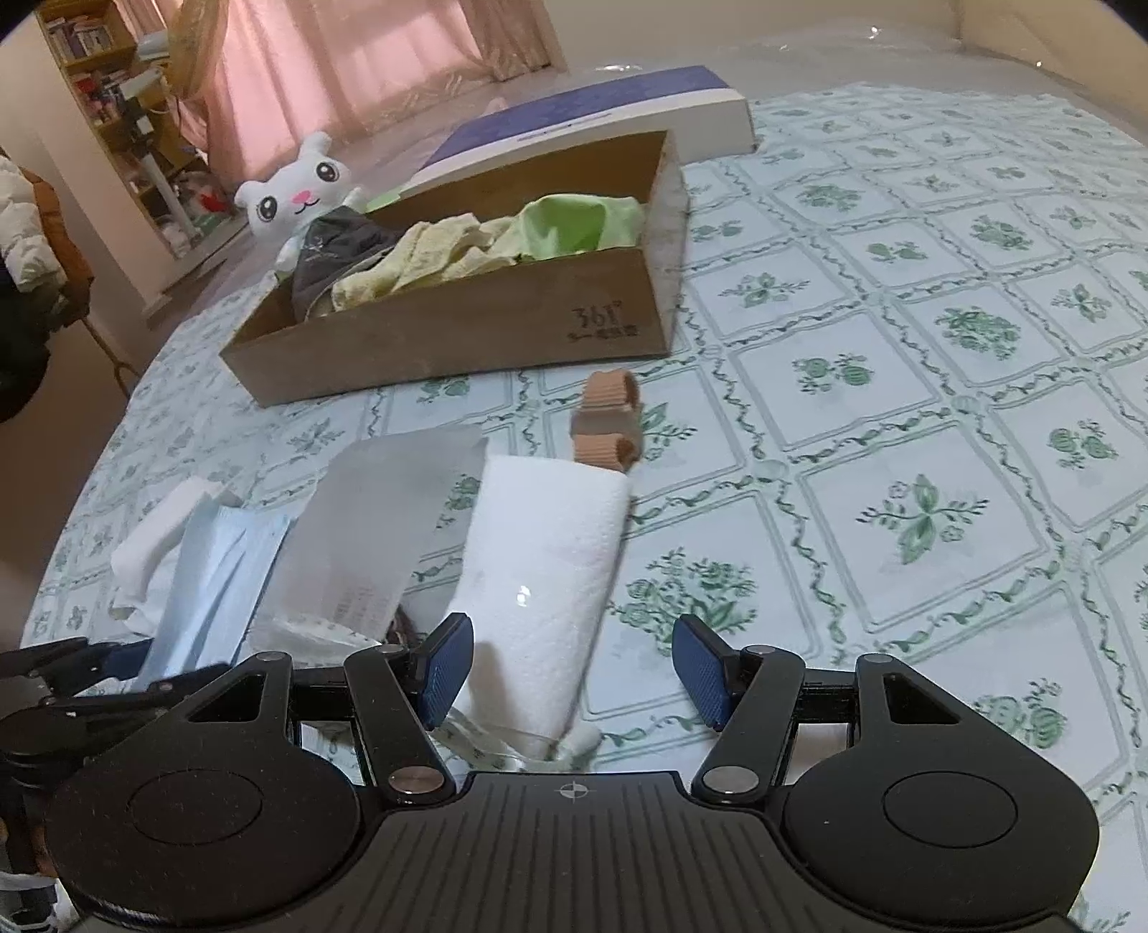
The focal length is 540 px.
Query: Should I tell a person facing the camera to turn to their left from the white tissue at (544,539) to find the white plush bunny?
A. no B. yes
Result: A. no
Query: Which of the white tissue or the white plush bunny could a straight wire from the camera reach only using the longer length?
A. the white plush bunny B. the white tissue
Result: A. the white plush bunny
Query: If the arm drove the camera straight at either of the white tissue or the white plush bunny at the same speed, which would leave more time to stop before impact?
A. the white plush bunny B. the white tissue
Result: A. the white plush bunny
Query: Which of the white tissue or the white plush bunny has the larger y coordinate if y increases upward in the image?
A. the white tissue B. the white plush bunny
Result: B. the white plush bunny
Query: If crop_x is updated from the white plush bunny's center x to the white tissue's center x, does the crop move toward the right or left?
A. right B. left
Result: A. right
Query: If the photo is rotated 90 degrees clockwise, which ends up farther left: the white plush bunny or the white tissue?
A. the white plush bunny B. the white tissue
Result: B. the white tissue
